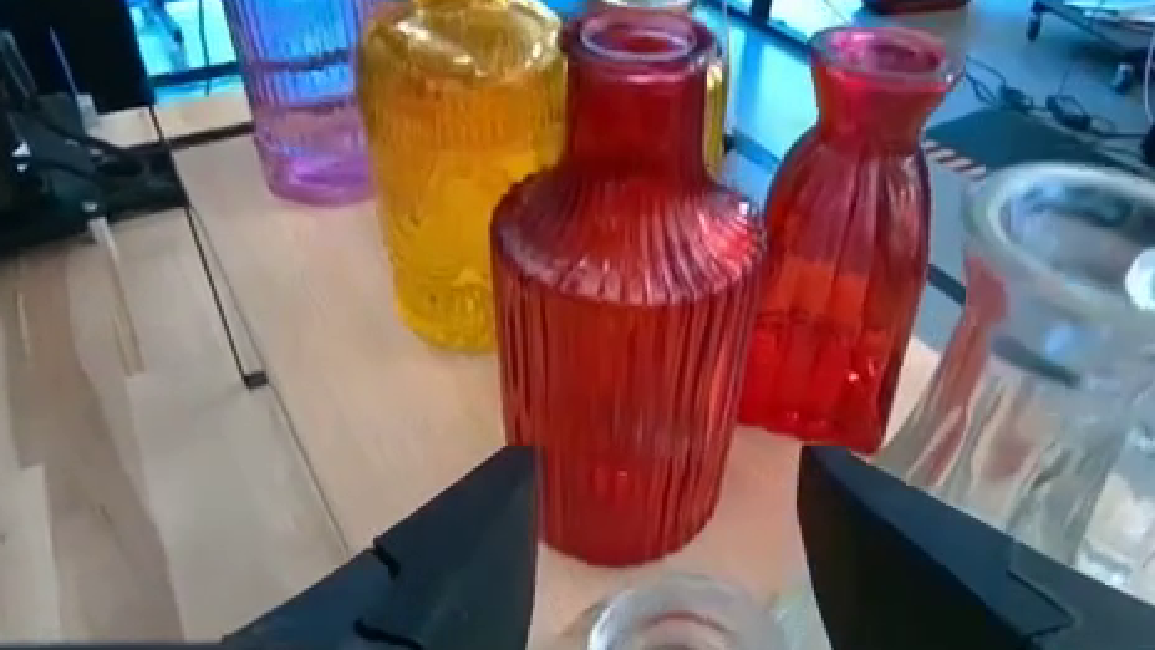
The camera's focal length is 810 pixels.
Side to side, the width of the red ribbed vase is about 56 mm.
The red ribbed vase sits 157 mm from the camera.
